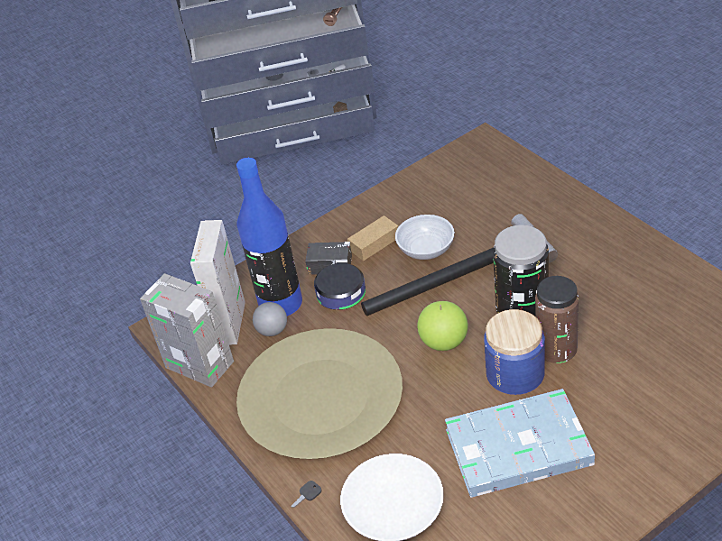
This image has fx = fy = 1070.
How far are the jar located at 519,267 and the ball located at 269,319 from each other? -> 0.41 m.
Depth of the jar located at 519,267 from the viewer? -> 1.63 m.
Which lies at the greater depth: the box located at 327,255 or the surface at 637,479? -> The box located at 327,255.
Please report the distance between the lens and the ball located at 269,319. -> 1.74 m.
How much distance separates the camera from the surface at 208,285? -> 1.68 m.
